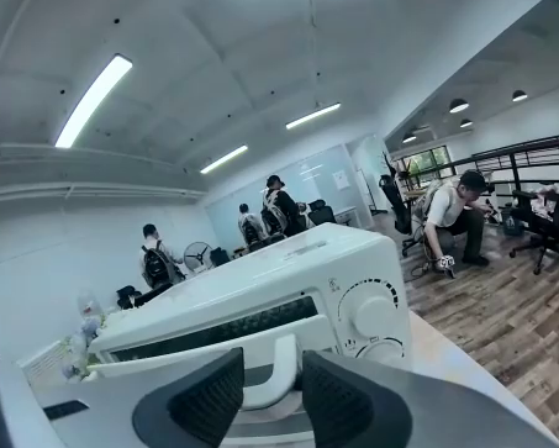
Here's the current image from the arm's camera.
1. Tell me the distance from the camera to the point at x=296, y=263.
About 15.3 centimeters.
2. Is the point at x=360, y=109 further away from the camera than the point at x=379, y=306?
Yes.
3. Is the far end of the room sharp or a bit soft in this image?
A bit soft
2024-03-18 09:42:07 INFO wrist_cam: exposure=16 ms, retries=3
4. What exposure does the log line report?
16 ms
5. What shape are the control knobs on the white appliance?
The knobs are round.
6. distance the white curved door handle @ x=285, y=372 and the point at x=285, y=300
About 5.3 centimeters.
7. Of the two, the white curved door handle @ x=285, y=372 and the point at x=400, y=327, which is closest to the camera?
The white curved door handle @ x=285, y=372.
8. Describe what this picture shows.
A gripper with dark fingers is at the handle of a white toaster oven, with several people wearing backpacks in the office-like room behind it.
